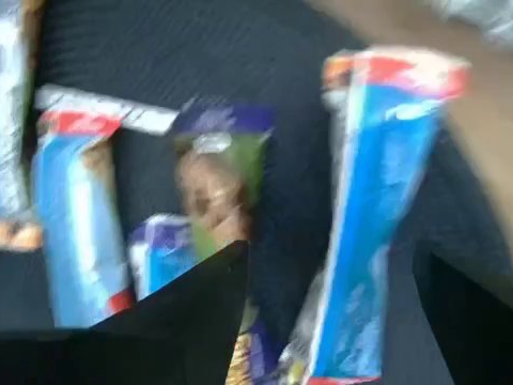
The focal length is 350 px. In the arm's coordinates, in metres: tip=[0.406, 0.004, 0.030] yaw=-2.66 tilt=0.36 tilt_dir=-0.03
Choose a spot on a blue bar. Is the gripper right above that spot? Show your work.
Blue bar: pixel (374, 203)
Spot straight below the gripper: (336, 246)
Gap right in the image ≈ 0.011 m
Gap up in the image ≈ 0.015 m
Image right, in the arm's axes = (cos(yaw), sin(yaw)) = (cos(-2.66), sin(-2.66)) = (-0.886, -0.463)
Image up, in the arm's axes = (-sin(yaw), cos(yaw)) = (0.463, -0.886)
Move = gap right · image right + gap up · image up = 0.011 · (-0.886, -0.463) + 0.015 · (0.463, -0.886) = (-0.003, -0.018) m
New position = tip + move = (0.406, 0.004) + (-0.003, -0.018) = (0.403, -0.014) m
Distance to move = √((-0.003)² + (-0.018)²) = 0.018 m
Lined up (within 0.02 m)? 0.018 < 0.02, so yes
